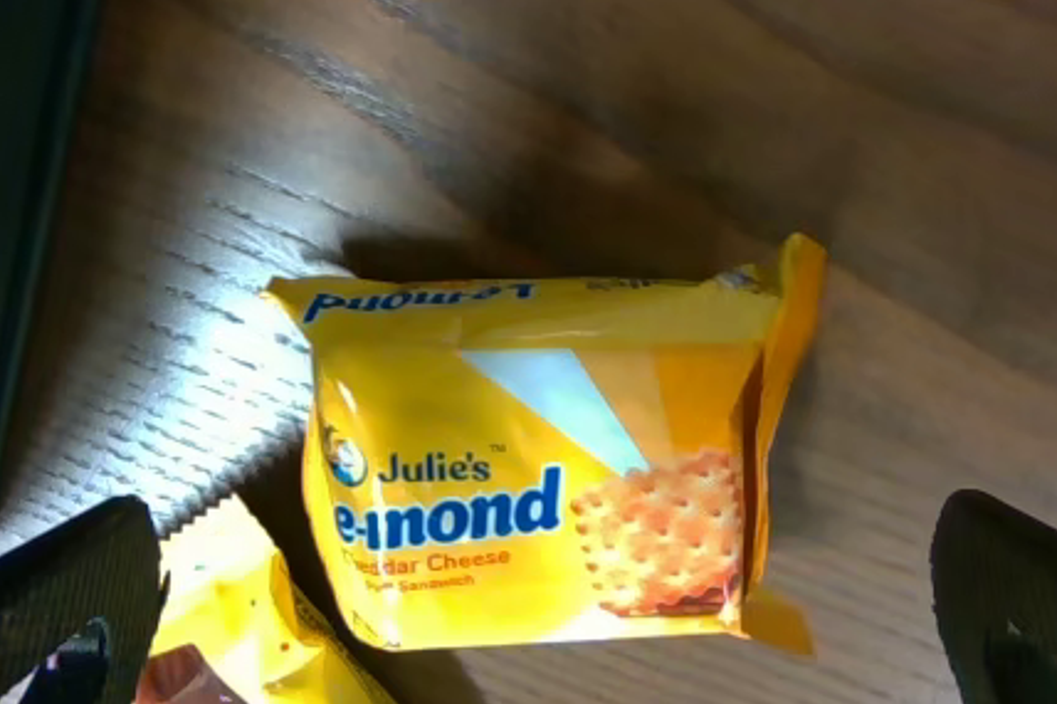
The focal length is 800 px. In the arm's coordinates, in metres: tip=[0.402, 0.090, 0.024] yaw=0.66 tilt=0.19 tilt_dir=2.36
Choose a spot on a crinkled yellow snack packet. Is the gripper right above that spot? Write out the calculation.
Crinkled yellow snack packet: pixel (549, 408)
Spot straight below the gripper: (534, 511)
Error right in the picture: about 0.002 m
Error up in the picture: about 0.014 m
Picture right, in the arm's axes = (cos(yaw), sin(yaw)) = (cos(0.66), sin(0.66)) = (0.790, 0.613)
Picture up, in the arm's axes = (-sin(yaw), cos(yaw)) = (-0.613, 0.790)
Move = error right * picture right + error up * picture up = 0.002 * (0.790, 0.613) + 0.014 * (-0.613, 0.790) = (-0.007, 0.012) m
Goal = tip + move = (0.402, 0.090) + (-0.007, 0.012) = (0.395, 0.102) m
Distance to move = sqrt((-0.007)^2 + 0.012^2) = 0.014 m
Lined up (within 0.02 m)? 0.014 < 0.02, so yes
